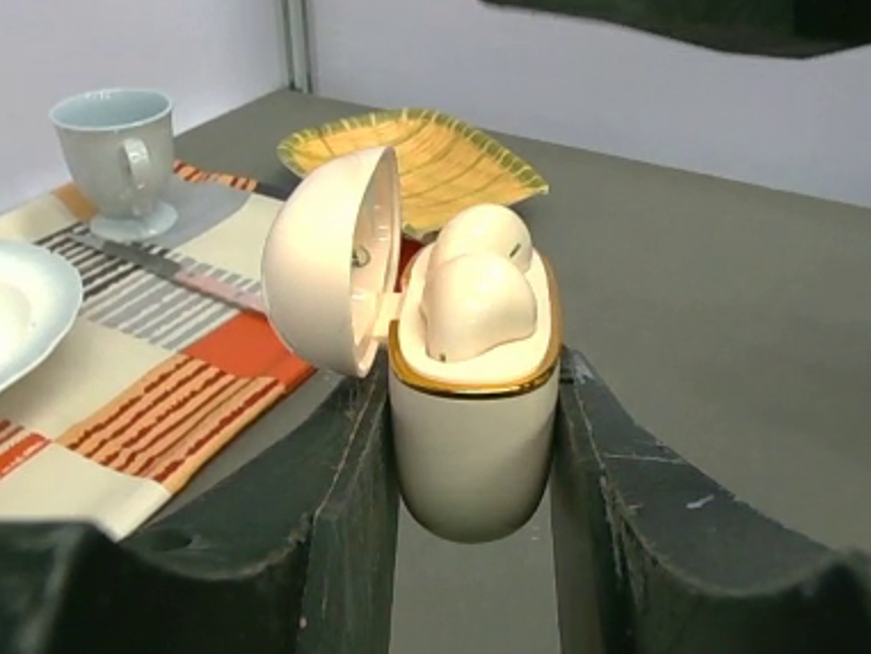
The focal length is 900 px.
> Ignore everything else; how wide is the pale earbud at (481, 302) in millimeters? Format: JSON
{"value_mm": 14}
> Distance of the pale earbud at (481, 302) from the lens in millimeters? Format: JSON
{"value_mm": 109}
> Let me know the depth of the pale pinkish-beige charging case. Give it in millimeters. Format: JSON
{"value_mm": 108}
